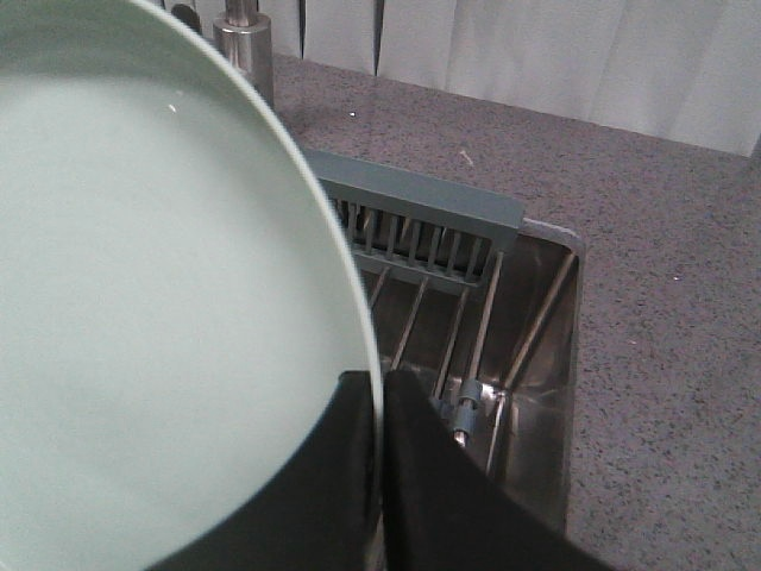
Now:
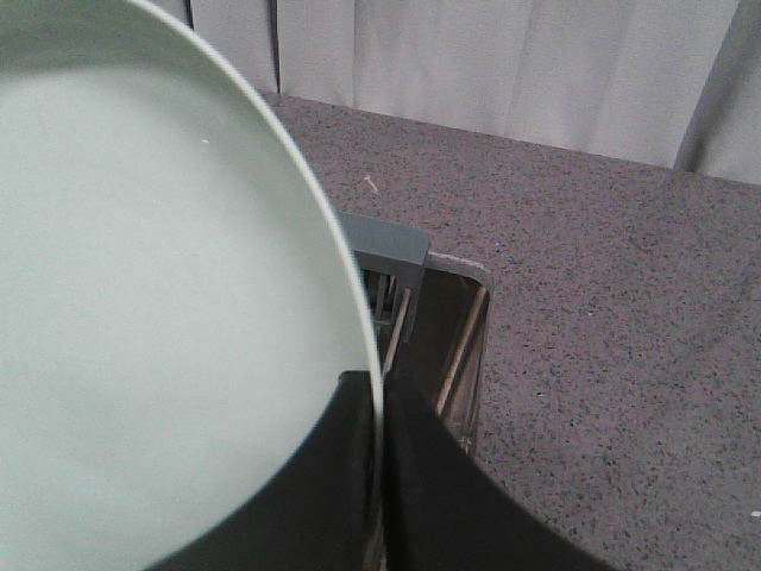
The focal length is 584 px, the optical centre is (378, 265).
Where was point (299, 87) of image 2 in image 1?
[395, 71]
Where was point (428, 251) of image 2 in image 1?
[523, 218]
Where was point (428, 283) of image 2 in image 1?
[522, 247]
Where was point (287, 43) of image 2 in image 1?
[390, 30]
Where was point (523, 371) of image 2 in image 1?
[617, 322]
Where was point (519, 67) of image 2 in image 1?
[608, 56]
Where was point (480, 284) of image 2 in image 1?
[570, 250]
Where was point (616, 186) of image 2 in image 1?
[697, 170]
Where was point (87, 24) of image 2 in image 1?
moved
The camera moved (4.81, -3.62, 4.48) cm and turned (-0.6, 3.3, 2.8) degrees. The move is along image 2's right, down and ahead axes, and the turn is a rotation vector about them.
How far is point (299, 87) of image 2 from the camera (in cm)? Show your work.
In image 1: (395, 71)
Lens distortion: small
Corrected for the turn = (395, 71) rotated by (0.6, -3.3, -2.8) degrees = (352, 64)
Shift in x = 352 − 299 = 53 px
Pixels from centre = 352 − 378 = -26 px
Depth = (focal length × move right − pixels from centre × move ahead) ÷ shift = (584 × 4.81 − (-26) × 4.48) ÷ 53 = (2809.04 − (-116.48)) ÷ 53 = 2925.52 ÷ 53 = 55.2 cm
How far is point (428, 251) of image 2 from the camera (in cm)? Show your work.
In image 1: (523, 218)
Lens distortion: small
Corrected for the turn = (523, 218) rotated by (0.6, -3.3, -2.8) degrees = (485, 206)
Shift in x = 485 − 428 = 57 px
Pixels from centre = 485 − 378 = 107 px
Depth = (focal length × move right − pixels from centre × move ahead) ÷ shift = (584 × 4.81 − 107 × 4.48) ÷ 57 = (2809.04 − 479.36) ÷ 57 = 2329.68 ÷ 57 = 40.9 cm
